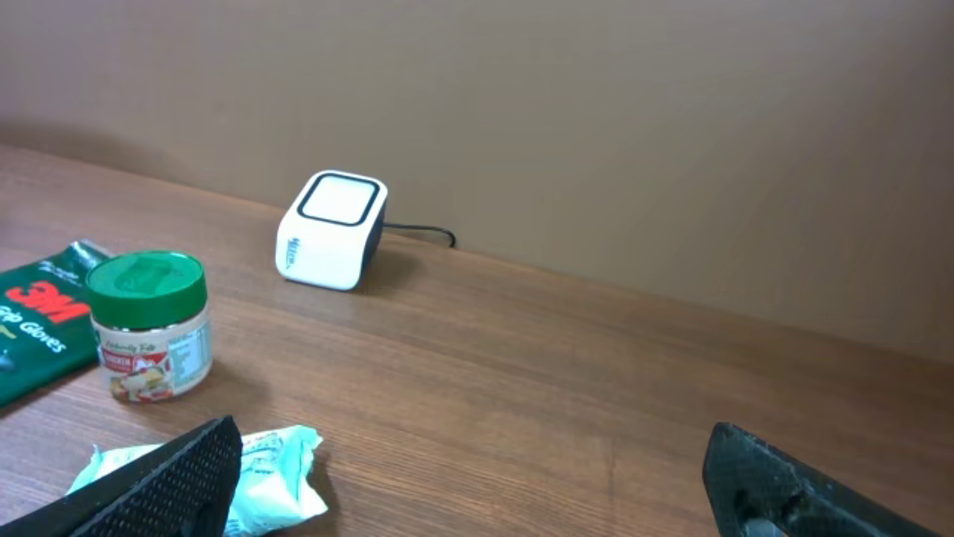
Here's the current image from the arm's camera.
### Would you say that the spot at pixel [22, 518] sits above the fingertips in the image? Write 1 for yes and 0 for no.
0.

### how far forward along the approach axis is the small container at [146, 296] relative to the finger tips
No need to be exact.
0.18 m.

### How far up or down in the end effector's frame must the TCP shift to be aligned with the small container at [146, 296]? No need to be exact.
Down by 0.07 m.

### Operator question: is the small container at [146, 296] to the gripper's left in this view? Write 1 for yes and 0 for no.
1

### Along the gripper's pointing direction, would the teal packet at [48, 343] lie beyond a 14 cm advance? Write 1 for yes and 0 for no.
1

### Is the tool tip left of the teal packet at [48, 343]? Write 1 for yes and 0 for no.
0

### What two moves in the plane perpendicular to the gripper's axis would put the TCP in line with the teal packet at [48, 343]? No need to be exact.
Left by 0.30 m, then down by 0.12 m.

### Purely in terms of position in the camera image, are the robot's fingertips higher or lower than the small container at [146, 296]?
Lower.

